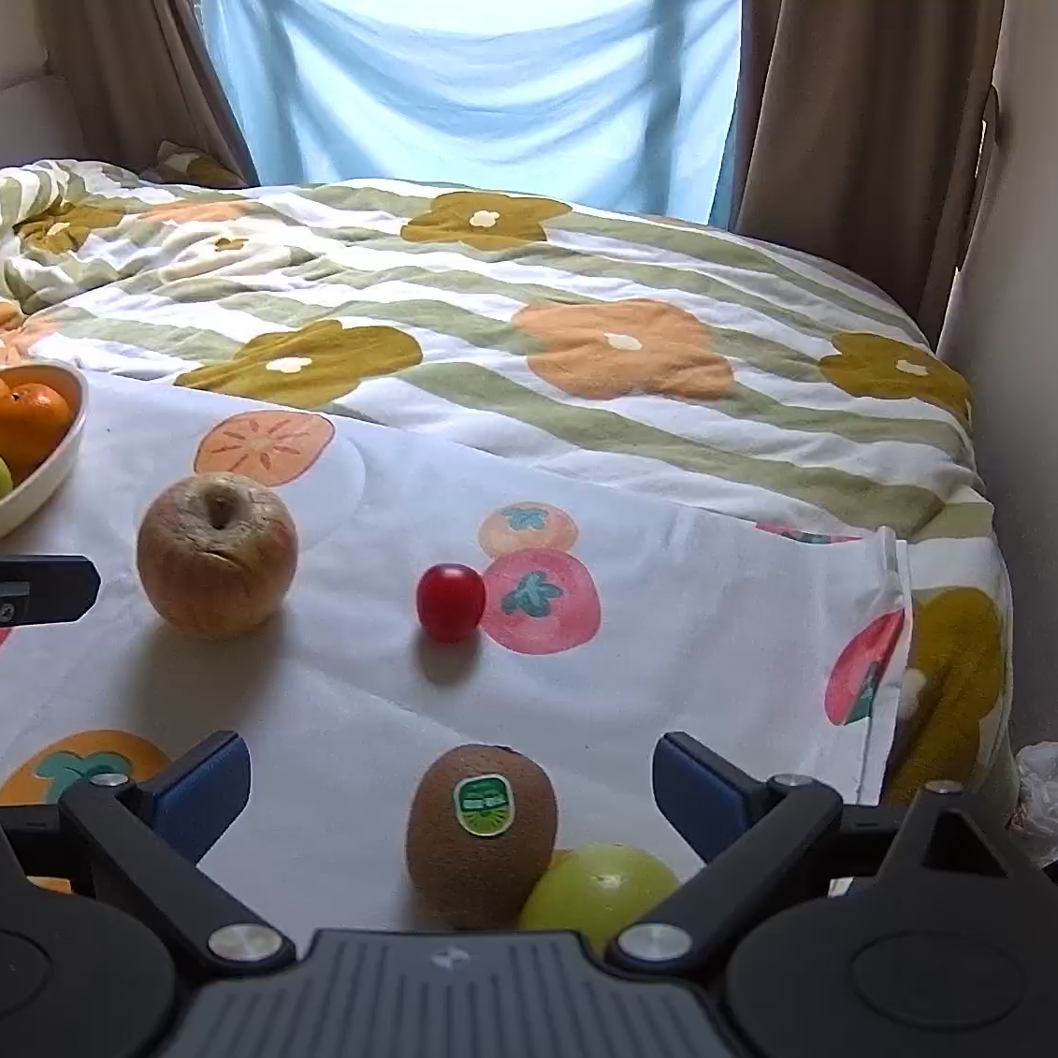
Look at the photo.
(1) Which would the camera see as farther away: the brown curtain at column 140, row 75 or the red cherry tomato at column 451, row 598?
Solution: The brown curtain
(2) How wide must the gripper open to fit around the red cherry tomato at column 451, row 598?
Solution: Roughly 1.1 inches
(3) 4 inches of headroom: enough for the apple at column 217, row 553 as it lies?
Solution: Yep
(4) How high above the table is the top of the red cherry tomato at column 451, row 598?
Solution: Roughly 0.9 inches
